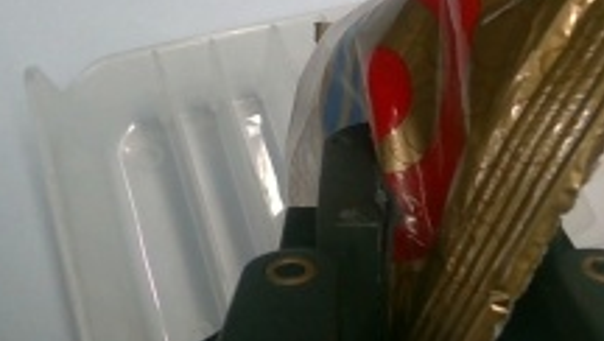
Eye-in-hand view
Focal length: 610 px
Between the ribbed tray at (157, 194) and the packet at (510, 127), the nearer to the camera turns out to be the packet.
The scene depth at the point at (82, 99) is 26.3cm.
The distance from the camera to the point at (577, 23) is 6.7cm.
In camera coordinates, the point at (538, 247) has a depth of 6.9cm.
The actual distance between the ribbed tray at (157, 194) and the packet at (510, 127) is close to 24.5cm.
